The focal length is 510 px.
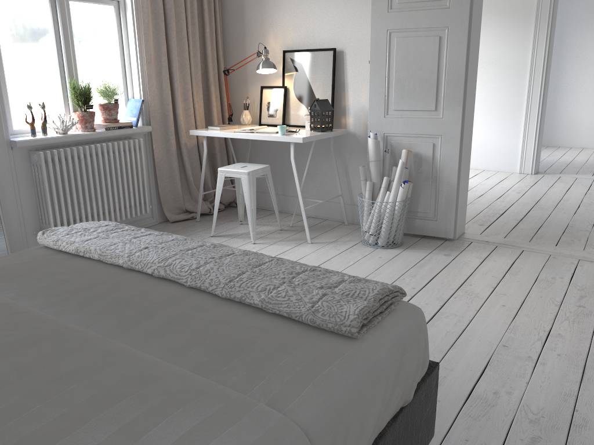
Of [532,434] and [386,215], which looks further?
[386,215]

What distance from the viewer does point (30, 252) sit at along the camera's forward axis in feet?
6.61

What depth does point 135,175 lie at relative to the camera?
3.95 meters

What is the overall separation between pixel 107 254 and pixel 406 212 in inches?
92.2

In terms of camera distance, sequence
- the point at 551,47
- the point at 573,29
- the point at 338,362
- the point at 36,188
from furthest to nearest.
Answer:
the point at 573,29 > the point at 551,47 > the point at 36,188 > the point at 338,362

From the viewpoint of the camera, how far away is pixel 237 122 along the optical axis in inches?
186

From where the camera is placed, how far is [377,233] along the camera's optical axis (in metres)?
3.69

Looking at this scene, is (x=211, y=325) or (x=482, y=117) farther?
(x=482, y=117)

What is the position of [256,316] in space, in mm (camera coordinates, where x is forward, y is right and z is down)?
(1423, -112, 264)

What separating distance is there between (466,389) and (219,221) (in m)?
2.80

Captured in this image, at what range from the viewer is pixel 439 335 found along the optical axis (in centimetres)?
242

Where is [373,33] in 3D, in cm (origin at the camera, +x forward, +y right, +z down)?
(364, 54, -132)

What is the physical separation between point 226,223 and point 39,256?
2424 millimetres

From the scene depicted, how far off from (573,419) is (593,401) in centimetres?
16

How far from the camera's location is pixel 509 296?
9.32 ft

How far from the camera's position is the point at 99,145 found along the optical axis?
366 centimetres

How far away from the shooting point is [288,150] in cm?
448

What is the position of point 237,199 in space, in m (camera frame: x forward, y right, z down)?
(4.19, -0.48, -0.17)

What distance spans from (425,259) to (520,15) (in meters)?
4.00

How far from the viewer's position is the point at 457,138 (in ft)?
11.7

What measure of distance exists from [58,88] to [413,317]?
3.17 metres

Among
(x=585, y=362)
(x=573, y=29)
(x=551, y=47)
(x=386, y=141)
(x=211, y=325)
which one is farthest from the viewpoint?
(x=573, y=29)

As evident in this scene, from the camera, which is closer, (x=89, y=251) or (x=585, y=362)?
(x=89, y=251)
